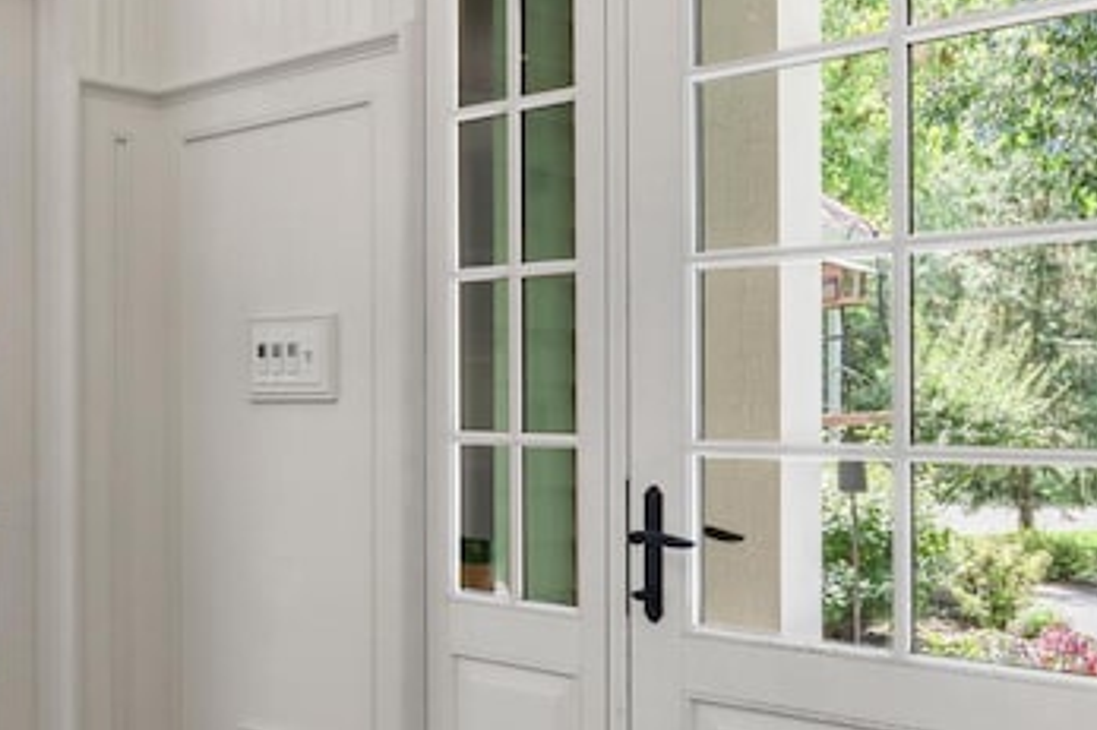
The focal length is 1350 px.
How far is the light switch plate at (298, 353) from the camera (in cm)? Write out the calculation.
Edges: (248, 359), (337, 360)
Actual size ≈ 19.7 cm
Size in pixels = √((337 − 248)² + (360 − 359)²) = 89 px
Depth = focal length × actual size ÷ size in pixels = 1350 × 19.7 ÷ 89 = 298.8 cm
